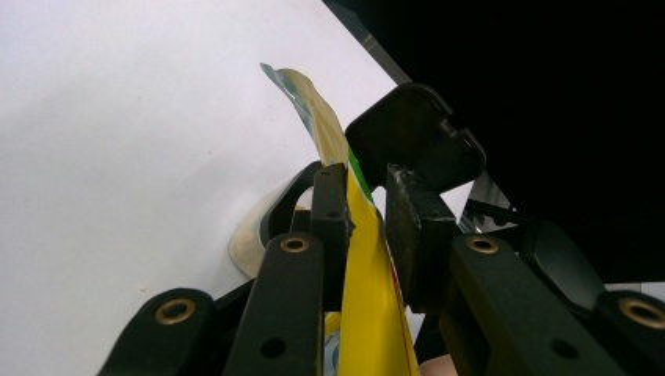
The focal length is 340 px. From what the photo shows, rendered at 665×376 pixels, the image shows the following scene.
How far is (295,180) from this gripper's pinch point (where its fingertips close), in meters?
0.111

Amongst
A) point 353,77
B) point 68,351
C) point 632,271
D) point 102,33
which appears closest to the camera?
point 68,351

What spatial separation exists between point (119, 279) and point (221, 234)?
0.072 meters

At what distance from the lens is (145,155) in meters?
0.246

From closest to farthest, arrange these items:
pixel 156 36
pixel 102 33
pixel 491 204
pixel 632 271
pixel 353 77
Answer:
1. pixel 102 33
2. pixel 156 36
3. pixel 353 77
4. pixel 632 271
5. pixel 491 204

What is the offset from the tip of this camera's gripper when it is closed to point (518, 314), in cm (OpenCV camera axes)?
(2.1, 1.9, -5.6)

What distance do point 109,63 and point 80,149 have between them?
72mm

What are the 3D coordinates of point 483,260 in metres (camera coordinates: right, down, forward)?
(0.031, 0.015, 0.069)

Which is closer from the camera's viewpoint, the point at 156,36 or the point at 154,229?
the point at 154,229

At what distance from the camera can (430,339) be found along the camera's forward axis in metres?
0.341

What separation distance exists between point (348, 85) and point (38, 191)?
0.293 meters

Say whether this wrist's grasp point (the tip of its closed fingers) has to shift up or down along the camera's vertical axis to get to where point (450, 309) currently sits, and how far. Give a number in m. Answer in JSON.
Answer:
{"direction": "down", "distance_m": 0.026}

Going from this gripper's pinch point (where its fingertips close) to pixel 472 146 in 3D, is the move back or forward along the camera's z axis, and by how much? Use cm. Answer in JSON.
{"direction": "forward", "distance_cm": 8.1}

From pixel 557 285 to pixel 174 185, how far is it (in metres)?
0.391

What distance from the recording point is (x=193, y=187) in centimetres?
25.9

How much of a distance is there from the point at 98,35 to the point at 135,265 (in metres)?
0.174

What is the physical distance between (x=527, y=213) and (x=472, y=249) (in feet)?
4.986

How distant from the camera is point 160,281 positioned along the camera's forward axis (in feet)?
0.749

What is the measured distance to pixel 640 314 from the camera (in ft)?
0.198

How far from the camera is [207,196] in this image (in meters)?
0.263

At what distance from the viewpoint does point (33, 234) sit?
0.653 feet

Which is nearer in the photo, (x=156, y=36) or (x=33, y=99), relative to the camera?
(x=33, y=99)

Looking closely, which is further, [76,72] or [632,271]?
[632,271]

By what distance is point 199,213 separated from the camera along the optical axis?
10.06 inches

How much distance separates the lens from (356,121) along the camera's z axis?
21.7 centimetres

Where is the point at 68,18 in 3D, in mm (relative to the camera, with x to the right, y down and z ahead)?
(-191, -123, 244)

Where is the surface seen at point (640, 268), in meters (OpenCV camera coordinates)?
(0.891, 0.233, 0.977)
